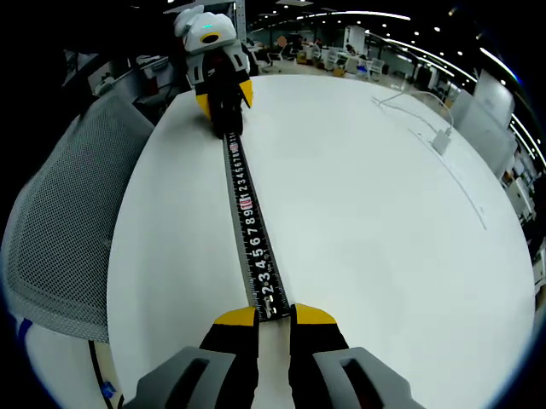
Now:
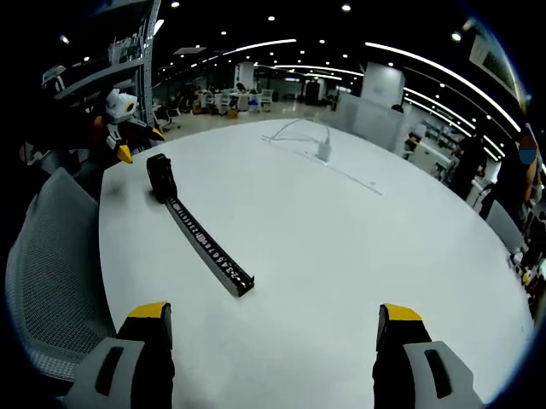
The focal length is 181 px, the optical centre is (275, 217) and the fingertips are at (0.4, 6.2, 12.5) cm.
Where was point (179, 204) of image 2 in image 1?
[239, 144]
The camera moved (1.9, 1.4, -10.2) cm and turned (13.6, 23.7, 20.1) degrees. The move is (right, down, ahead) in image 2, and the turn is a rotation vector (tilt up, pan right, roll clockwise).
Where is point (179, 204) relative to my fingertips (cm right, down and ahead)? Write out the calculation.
Match in image 1: (239, 144)
Lens distortion: too large to triangulate
Depth ≈ 28.9 cm
Right of the camera ≈ -17.0 cm
Down from the camera ≈ -2.4 cm
Offset = (right, down, depth) − fingertips = (-17.0, -2.4, 28.9) − (0.4, 6.2, 12.5) = (-17.4, -8.6, 16.4) cm
Between the fingers? no
